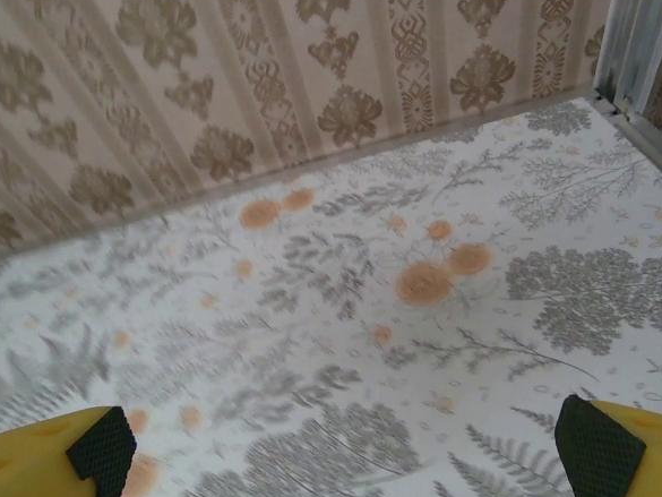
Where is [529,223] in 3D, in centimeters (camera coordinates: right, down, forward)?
(16.0, -2.0, 35.2)

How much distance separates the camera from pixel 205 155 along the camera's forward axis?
1.549 feet

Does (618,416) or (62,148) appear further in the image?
(62,148)

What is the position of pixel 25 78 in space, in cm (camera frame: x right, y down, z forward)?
(-27.0, -15.0, 39.5)

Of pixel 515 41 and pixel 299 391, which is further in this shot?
pixel 515 41

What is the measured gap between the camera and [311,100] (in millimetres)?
445

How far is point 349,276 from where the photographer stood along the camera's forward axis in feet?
1.18

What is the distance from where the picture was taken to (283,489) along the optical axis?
26.4 centimetres

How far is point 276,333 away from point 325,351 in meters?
0.04

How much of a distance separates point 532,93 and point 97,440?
513mm

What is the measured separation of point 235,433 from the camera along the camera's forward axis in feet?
0.97

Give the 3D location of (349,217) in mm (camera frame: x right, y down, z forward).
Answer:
(17, -28, 404)

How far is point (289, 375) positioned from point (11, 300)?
0.32 metres

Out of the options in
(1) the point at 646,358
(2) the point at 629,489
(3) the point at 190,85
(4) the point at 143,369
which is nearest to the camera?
(2) the point at 629,489

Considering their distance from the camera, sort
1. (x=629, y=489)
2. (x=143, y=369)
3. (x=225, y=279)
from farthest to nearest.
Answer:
(x=225, y=279), (x=143, y=369), (x=629, y=489)

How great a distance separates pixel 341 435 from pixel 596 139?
1.123 feet

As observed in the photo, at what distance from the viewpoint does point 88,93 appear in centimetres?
41.0

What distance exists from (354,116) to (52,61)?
278mm

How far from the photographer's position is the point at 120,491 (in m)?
0.09

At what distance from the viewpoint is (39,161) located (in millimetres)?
451

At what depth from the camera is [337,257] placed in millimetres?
376

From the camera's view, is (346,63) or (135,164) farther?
(135,164)

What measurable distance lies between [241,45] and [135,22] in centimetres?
8.8
